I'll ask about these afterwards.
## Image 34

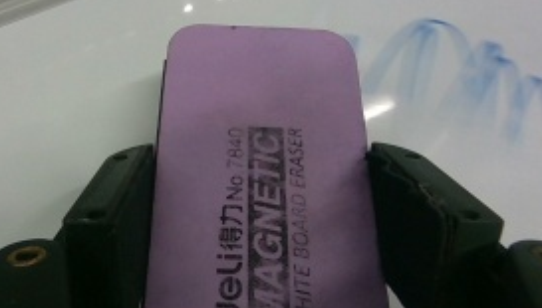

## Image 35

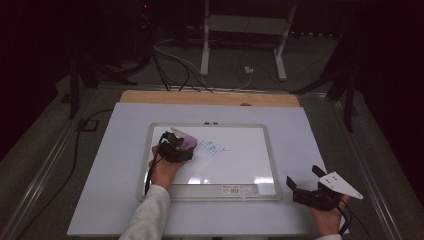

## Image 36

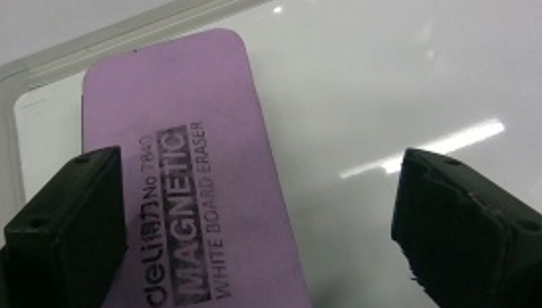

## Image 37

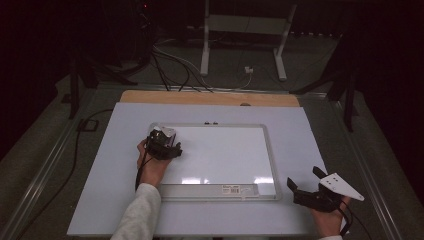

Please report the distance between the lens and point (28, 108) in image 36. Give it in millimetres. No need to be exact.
I'd estimate 156 millimetres.
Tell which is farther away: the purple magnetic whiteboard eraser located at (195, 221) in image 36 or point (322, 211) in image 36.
I'd go with point (322, 211) in image 36.
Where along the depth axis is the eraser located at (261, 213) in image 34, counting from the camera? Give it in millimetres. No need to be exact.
That's 85 millimetres.
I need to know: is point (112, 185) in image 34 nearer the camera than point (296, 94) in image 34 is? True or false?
true
